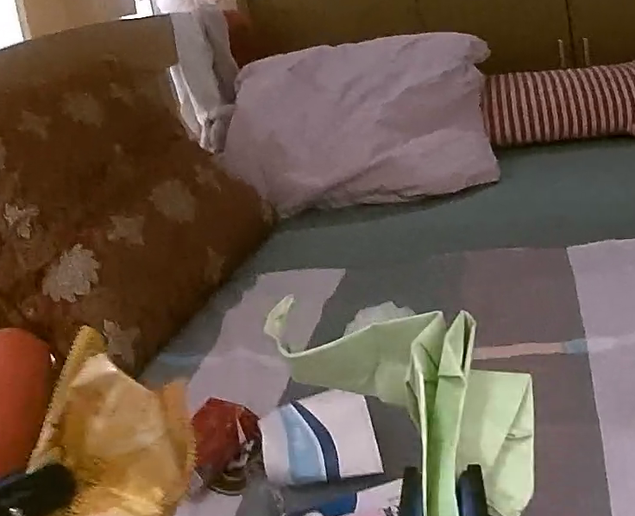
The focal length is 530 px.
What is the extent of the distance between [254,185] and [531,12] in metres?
0.83

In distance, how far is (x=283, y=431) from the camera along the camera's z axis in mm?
377

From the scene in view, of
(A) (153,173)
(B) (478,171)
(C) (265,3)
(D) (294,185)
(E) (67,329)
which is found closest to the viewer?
(E) (67,329)

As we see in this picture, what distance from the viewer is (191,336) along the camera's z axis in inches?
25.20

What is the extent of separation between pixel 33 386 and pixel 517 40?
1.26 meters

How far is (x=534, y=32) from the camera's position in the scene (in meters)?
1.19

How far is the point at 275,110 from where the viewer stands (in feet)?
3.18

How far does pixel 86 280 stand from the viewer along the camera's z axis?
579 mm

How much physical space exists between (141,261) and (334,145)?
1.354 ft

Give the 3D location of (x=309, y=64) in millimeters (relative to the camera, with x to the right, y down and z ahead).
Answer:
(-33, -400, 1054)

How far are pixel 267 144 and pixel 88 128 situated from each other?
347 millimetres

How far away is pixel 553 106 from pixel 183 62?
790 mm

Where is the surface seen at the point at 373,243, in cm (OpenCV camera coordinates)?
(7.6, -2.0, 73.1)

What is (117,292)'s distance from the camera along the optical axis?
1.929 feet

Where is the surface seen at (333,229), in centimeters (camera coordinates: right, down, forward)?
(2.4, -4.5, 82.8)

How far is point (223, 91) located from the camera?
1.24 meters

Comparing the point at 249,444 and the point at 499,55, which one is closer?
the point at 249,444

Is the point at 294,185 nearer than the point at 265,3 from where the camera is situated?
Yes

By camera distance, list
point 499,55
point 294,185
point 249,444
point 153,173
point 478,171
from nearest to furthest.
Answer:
point 249,444 < point 153,173 < point 478,171 < point 294,185 < point 499,55

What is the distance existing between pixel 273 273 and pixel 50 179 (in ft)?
1.10

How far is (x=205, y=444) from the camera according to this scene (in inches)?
16.09

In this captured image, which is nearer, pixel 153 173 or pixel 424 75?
pixel 153 173

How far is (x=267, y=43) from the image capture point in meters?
1.41
